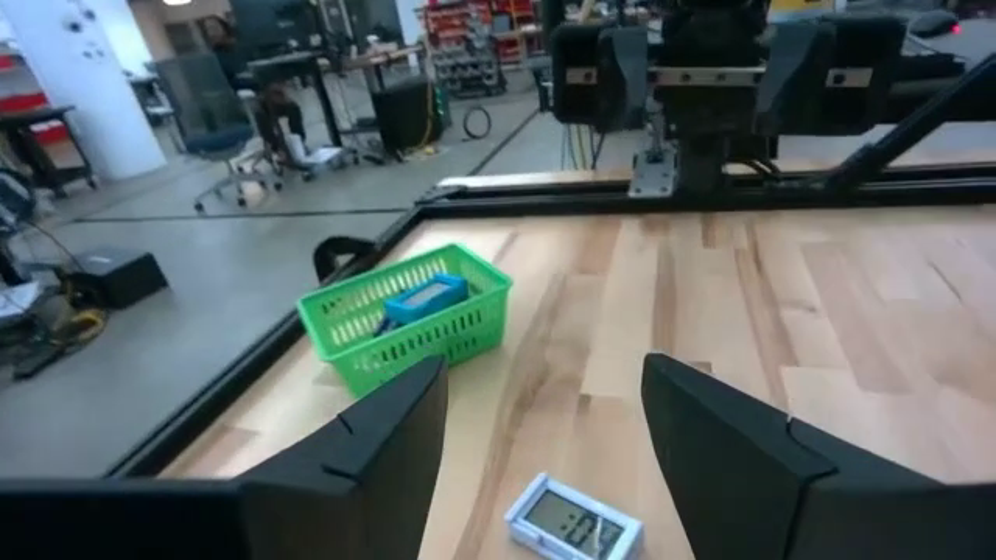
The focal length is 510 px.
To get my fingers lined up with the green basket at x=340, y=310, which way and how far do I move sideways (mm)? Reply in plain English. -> To line the gripper up with the green basket at x=340, y=310, it needs to move 152 mm left.
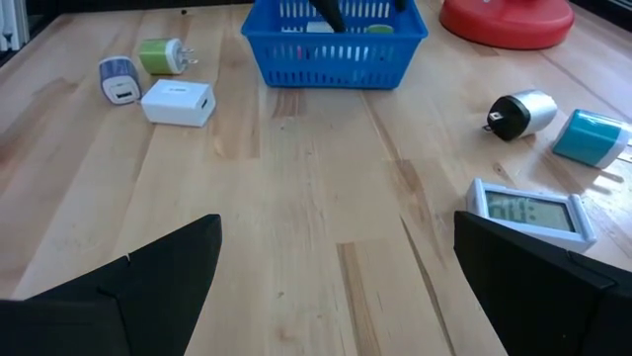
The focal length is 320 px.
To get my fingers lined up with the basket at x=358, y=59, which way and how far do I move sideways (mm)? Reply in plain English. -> To line the gripper up with the basket at x=358, y=59, it needs to move 28 mm right.
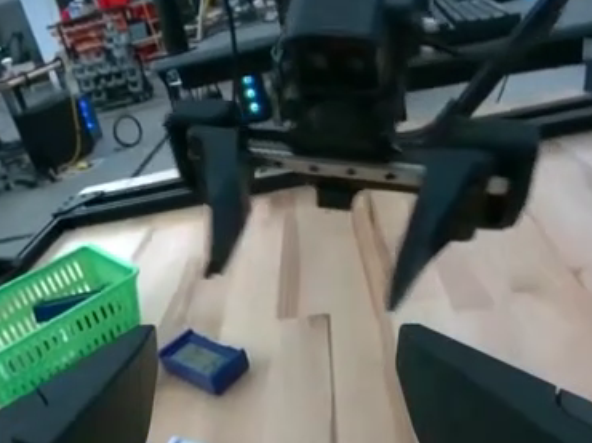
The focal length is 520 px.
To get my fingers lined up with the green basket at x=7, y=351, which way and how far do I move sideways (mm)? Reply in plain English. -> To line the gripper up with the green basket at x=7, y=351, it needs to move 172 mm left.
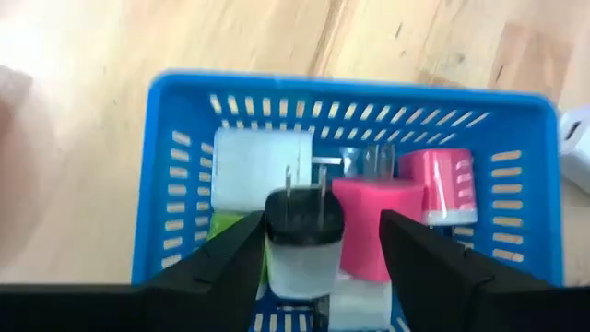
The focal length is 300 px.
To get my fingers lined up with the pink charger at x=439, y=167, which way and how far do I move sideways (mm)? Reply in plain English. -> To line the gripper up with the pink charger at x=439, y=167, it needs to move 52 mm right.
